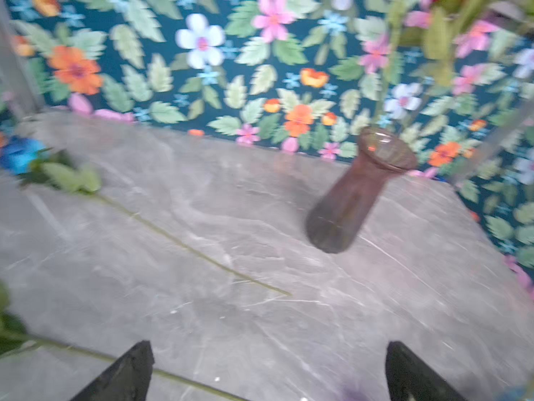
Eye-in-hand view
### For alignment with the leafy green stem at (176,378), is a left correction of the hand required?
Yes

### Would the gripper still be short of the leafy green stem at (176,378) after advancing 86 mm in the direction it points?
Yes

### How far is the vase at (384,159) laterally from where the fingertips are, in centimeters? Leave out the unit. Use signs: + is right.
16.9

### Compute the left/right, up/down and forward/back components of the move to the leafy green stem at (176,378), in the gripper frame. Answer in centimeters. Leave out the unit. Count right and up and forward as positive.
-12.2, -21.6, 12.1

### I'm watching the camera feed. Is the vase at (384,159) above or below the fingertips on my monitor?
Above

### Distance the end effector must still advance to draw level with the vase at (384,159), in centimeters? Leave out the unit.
30.0

